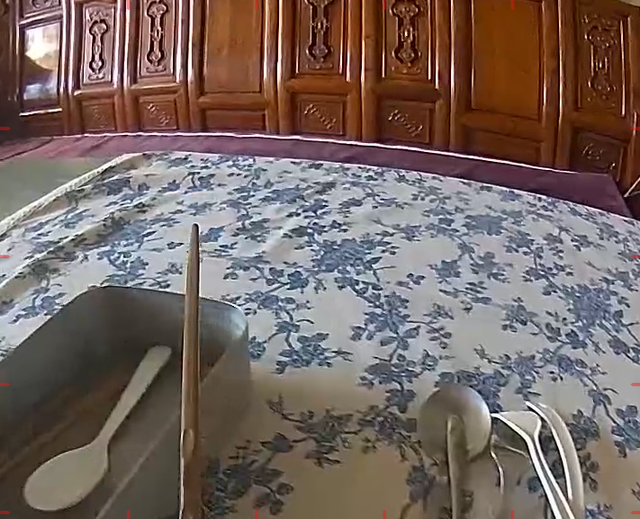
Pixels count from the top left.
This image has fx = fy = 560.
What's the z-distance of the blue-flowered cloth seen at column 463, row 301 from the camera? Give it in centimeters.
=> around 44.8 centimeters
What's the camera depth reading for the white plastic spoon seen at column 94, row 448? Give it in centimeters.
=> around 27.6 centimeters
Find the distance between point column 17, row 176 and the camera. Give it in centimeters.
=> around 83.2 centimeters
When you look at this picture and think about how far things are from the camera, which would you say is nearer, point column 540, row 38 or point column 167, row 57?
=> point column 540, row 38
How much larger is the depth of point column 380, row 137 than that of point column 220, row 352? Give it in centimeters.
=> around 105.7 centimeters
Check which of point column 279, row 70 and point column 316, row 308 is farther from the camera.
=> point column 279, row 70
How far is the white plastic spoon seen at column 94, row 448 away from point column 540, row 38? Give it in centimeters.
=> around 134.3 centimeters
